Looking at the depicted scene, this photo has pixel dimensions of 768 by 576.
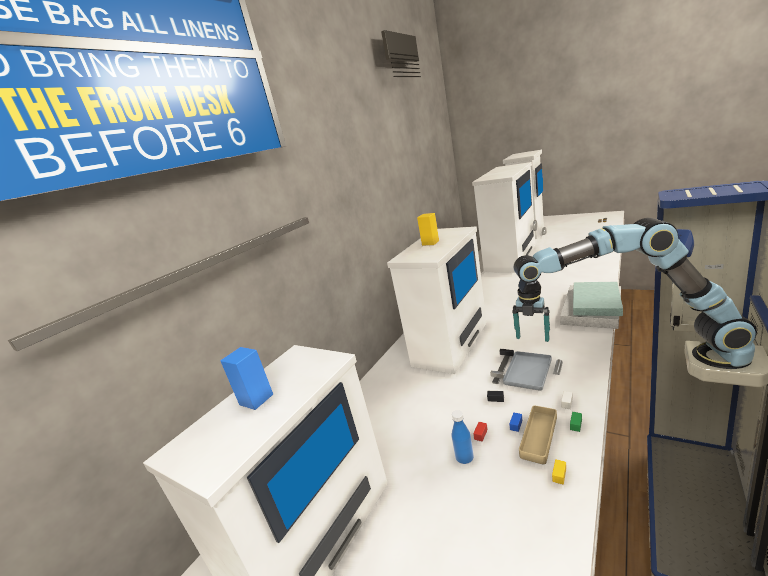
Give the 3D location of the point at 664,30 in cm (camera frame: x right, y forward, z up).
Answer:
(215.3, 291.1, 197.6)

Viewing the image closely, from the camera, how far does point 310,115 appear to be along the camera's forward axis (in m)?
2.289

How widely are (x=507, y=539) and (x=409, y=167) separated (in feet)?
9.513

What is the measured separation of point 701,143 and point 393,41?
2600 mm

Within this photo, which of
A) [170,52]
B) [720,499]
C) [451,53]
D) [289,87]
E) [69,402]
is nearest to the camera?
[69,402]

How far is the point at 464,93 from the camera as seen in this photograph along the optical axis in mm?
3815

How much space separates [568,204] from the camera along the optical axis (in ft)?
12.330

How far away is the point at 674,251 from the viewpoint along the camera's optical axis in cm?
108.6

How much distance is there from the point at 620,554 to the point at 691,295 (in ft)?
4.204

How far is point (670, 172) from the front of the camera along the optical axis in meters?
3.251

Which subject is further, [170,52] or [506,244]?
[506,244]

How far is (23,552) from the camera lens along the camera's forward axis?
1.246 m

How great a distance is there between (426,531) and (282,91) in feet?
7.094

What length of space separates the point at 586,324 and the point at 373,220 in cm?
165.7

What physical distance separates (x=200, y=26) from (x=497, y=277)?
2046 millimetres

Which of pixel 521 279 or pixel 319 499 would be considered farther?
pixel 521 279

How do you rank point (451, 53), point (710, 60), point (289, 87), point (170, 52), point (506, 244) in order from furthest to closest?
point (451, 53) > point (710, 60) > point (506, 244) > point (289, 87) > point (170, 52)

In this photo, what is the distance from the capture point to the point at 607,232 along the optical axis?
1.098 metres

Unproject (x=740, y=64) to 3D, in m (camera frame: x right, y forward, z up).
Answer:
(2.618, 2.785, 1.641)

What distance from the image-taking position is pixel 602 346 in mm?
1620

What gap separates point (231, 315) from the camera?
6.146ft

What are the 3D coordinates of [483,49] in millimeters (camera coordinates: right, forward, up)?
(937, 3571, 2246)

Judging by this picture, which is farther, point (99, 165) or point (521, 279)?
point (99, 165)
